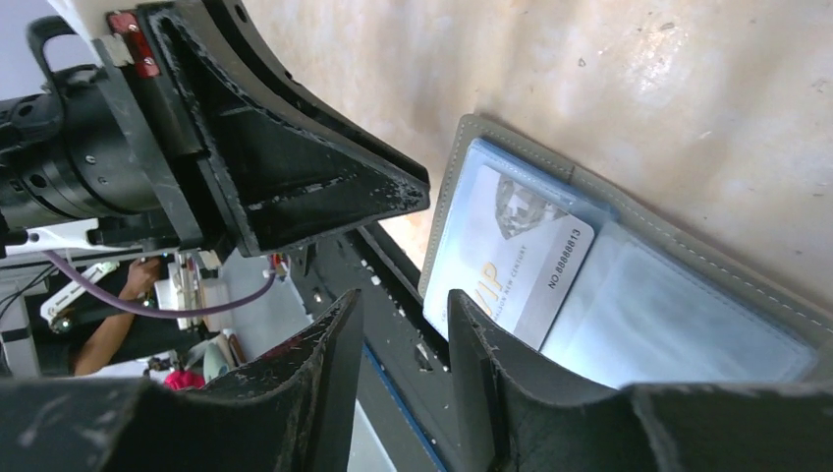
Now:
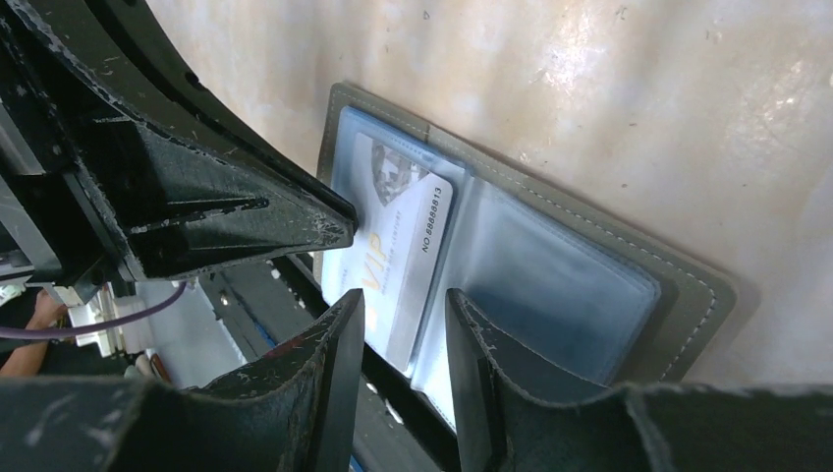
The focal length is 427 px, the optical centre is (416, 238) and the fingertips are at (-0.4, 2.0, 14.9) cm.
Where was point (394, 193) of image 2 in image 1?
[520, 228]
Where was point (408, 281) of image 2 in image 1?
[528, 313]
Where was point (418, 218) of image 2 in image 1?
[549, 256]
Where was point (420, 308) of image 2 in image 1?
[540, 339]
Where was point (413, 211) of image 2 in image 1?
[542, 249]
